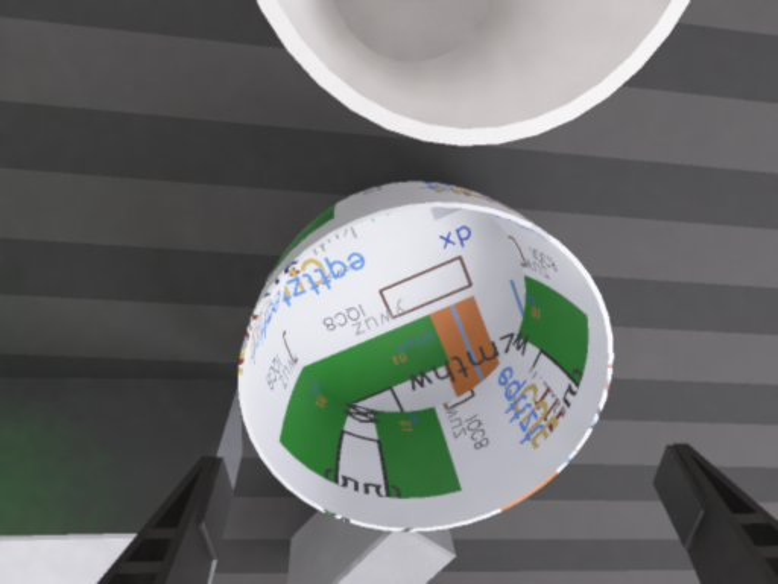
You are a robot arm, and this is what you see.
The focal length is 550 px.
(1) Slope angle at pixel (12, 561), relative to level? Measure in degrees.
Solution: 0 degrees
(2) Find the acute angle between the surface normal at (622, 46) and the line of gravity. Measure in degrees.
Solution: 82 degrees
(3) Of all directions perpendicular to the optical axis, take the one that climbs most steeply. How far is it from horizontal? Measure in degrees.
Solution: 23 degrees
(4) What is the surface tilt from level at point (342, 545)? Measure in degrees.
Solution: 90 degrees
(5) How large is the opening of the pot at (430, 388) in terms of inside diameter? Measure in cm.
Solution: 11.0 centimetres
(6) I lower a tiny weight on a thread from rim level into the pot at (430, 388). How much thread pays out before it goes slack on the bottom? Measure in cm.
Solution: 5.8 centimetres
